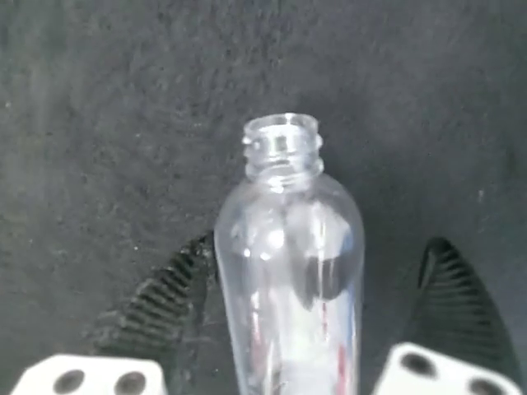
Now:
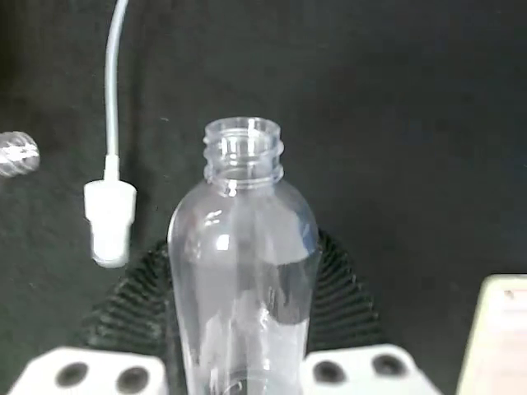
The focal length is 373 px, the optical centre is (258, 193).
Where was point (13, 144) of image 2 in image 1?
out of view
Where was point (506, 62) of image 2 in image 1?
out of view
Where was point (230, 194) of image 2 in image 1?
moved
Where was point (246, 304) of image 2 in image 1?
moved
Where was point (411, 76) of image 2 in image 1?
[496, 77]
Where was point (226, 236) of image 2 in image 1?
moved
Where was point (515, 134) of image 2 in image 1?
out of view
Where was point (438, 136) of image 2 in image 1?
[490, 189]
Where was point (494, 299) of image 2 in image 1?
out of view
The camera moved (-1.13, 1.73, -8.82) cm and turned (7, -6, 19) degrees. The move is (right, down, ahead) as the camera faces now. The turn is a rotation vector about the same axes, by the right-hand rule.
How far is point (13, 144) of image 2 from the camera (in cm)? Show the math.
Match in image 1: out of view, so can't triangulate
Depth by eye ≈ 18.2 cm
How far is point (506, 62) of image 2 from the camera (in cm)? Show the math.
Match in image 1: out of view, so can't triangulate
Depth by eye ≈ 19.6 cm
